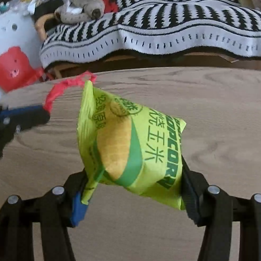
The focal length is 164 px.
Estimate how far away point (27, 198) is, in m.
0.179
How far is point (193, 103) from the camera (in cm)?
24.2
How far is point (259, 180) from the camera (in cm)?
13.5
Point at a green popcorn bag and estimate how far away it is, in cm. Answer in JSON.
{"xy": [133, 147], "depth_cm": 7.7}
